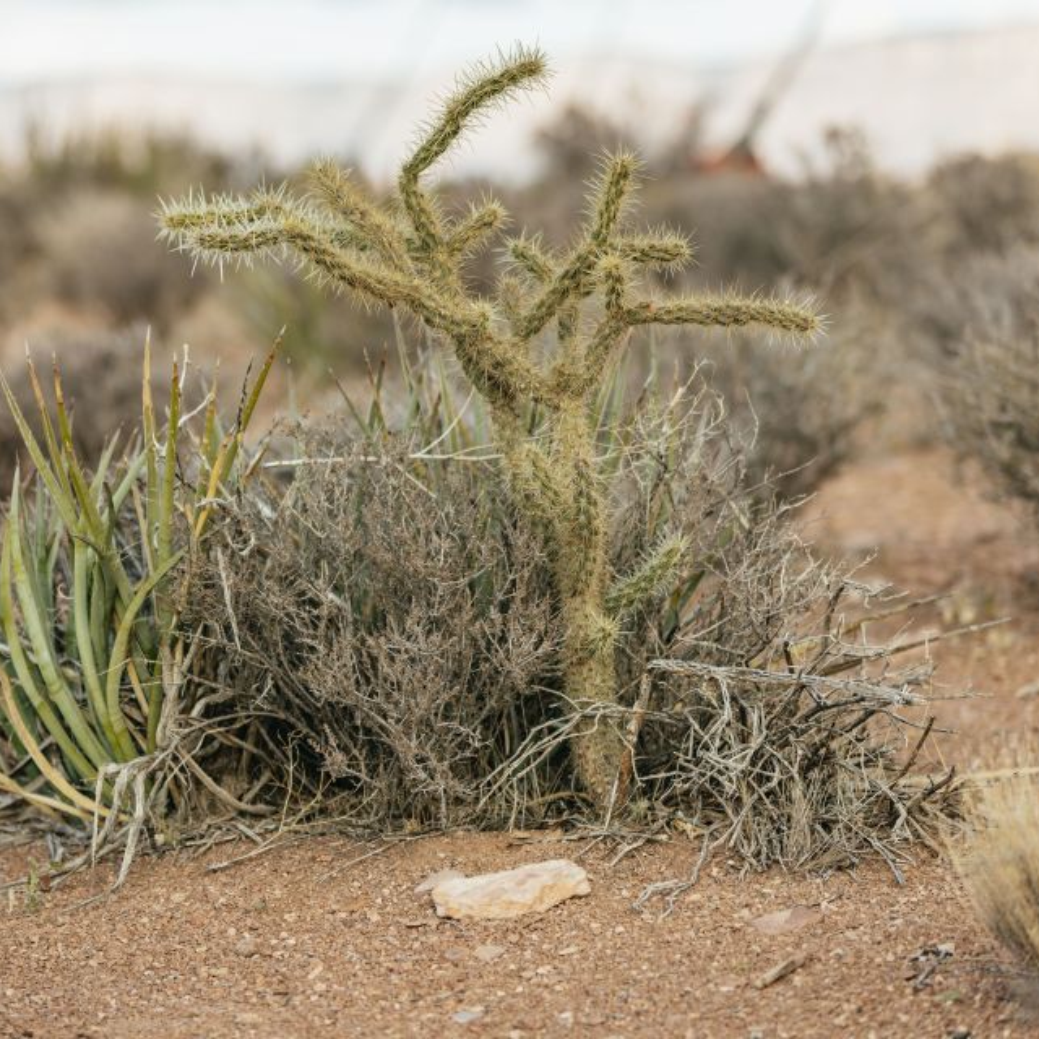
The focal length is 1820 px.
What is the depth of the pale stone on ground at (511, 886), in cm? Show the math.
Edge pixels: (434, 907), (589, 880)
True span ≈ 33.5 cm
Span in pixels = √((589 − 434)² + (907 − 880)²) = 157 px
Depth = focal length × true span ÷ span in pixels = 1820 × 33.5 ÷ 157 = 388.3 cm
